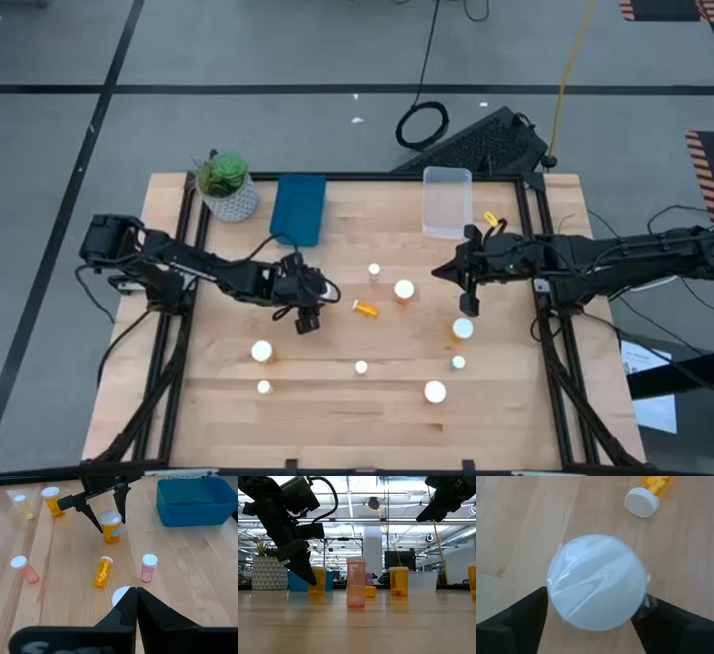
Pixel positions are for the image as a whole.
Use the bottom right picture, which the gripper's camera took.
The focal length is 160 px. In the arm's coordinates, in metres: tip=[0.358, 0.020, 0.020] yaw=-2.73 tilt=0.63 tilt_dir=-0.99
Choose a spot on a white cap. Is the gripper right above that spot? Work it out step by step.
White cap: at (596, 582)
Spot straight below the gripper: (587, 594)
Error right in the image ≈ 0.006 m
Error up in the image ≈ 0.001 m
Image right, in the arm's axes = (cos(yaw), sin(yaw)) = (cos(-2.73), sin(-2.73)) = (-0.916, -0.400)
Image up, in the arm's axes = (-sin(yaw), cos(yaw)) = (0.400, -0.916)
Move = error right × image right + error up × image up = 0.006 × (-0.916, -0.400) + 0.001 × (0.400, -0.916) = (-0.005, -0.003) m
Goal = tip + move = (0.358, 0.020) + (-0.005, -0.003) = (0.353, 0.017) m
Length of the move = √((-0.005)² + (-0.003)²) = 0.006 m
Lined up (within 0.02 m)? 0.006 < 0.02, so yes
